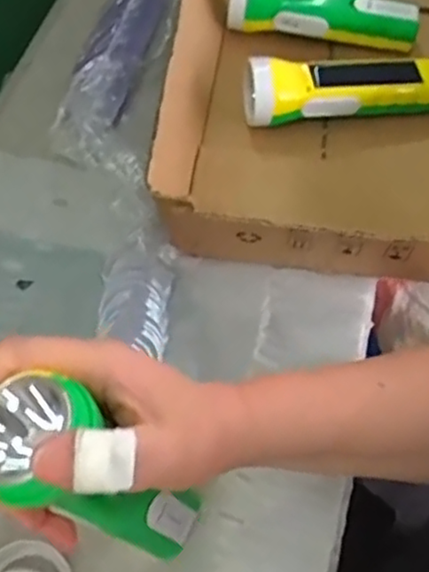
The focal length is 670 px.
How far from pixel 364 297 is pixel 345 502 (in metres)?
0.14

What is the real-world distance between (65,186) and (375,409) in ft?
0.99

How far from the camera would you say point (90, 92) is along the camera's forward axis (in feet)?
1.71

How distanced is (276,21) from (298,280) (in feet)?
0.84

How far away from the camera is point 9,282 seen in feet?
1.59

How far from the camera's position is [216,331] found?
458 millimetres

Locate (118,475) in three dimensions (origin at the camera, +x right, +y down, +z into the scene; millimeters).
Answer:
(-35, 69, 246)

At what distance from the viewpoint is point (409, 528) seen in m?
0.53

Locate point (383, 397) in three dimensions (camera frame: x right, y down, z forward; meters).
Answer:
(0.088, 0.058, 0.345)

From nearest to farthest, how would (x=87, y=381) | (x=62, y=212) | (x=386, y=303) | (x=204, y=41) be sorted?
(x=87, y=381), (x=62, y=212), (x=204, y=41), (x=386, y=303)

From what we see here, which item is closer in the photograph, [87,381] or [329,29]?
[87,381]

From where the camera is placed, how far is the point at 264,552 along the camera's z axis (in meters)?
0.39

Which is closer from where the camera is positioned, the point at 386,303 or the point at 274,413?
the point at 274,413

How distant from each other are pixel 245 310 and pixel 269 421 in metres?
0.15

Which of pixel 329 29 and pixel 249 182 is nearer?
pixel 249 182

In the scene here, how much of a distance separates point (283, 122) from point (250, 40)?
0.373 feet

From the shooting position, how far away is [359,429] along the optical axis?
332mm

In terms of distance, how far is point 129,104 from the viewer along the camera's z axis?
0.56m

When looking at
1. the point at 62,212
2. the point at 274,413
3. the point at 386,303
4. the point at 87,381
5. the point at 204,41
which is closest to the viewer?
the point at 87,381

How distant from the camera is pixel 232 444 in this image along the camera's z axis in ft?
1.01

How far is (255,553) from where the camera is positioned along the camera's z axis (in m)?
0.39

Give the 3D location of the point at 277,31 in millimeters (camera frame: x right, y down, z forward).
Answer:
(57, -229, 593)
